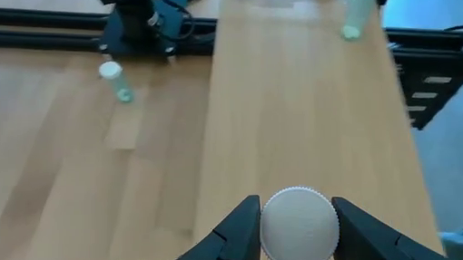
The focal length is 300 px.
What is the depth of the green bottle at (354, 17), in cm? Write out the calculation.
Real span ≈ 2.5 cm
Opposite edges: (345, 15), (367, 20)
Span in the image = √((367 - 345)² + (20 - 15)²) = 23 px
Depth = focal length × real span / span in the image = 300 × 2.5 / 23 = 32.6 cm
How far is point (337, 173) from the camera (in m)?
0.260
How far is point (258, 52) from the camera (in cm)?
32.1
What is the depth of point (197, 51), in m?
0.505
